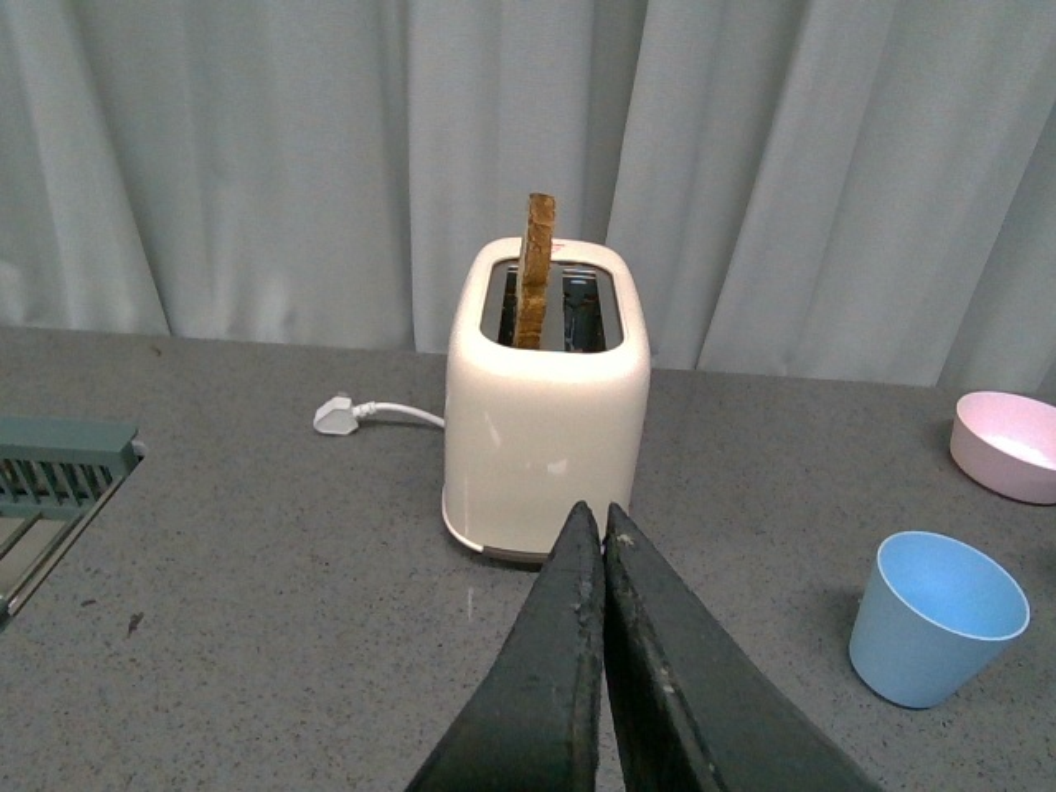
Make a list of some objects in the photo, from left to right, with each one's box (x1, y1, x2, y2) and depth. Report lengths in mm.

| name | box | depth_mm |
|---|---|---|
| green dish rack | [0, 416, 140, 624] | 558 |
| brown bread slice | [513, 193, 556, 350] | 368 |
| light blue cup | [850, 531, 1030, 708] | 397 |

